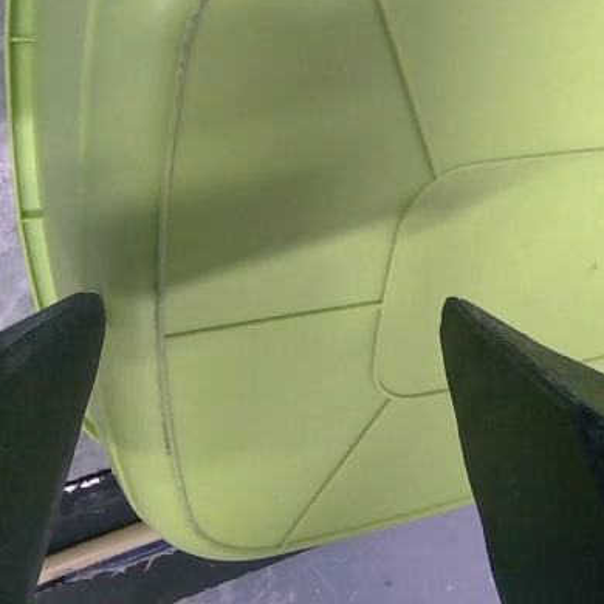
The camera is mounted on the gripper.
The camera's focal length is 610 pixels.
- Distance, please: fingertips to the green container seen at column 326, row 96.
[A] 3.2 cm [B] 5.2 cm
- [B]
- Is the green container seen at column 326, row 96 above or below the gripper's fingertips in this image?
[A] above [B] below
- [A]
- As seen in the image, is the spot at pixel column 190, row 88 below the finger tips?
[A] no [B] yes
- [A]
